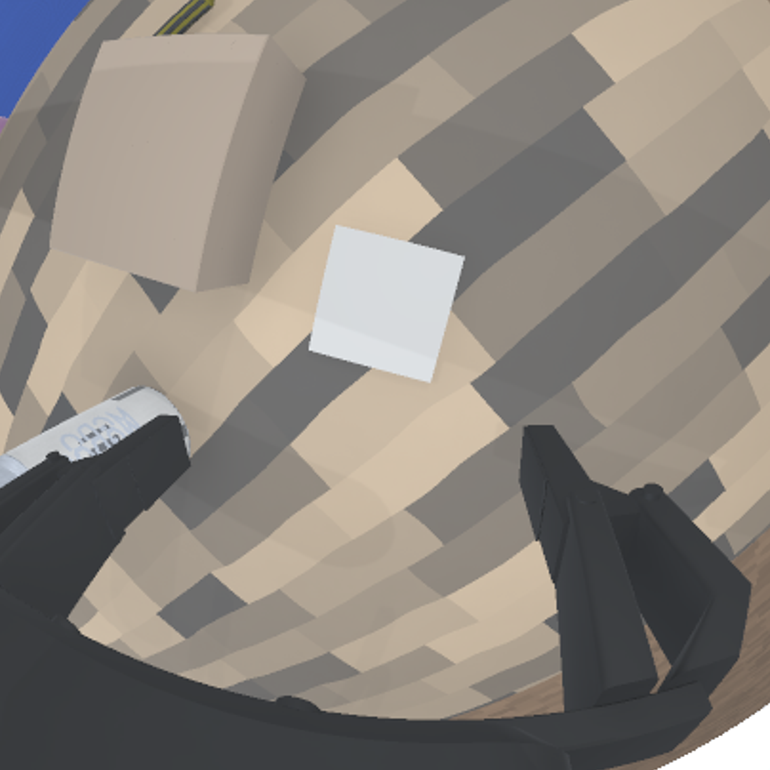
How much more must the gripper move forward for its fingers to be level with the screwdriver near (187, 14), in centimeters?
10.3cm
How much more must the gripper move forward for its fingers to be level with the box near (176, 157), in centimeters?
5.4cm
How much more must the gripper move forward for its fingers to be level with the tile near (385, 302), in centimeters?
10.4cm
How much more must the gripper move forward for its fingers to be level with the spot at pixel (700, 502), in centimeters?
9.9cm
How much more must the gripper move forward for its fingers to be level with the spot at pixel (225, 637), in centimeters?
9.3cm
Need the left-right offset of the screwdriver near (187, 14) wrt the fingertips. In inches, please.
4.9in to the left
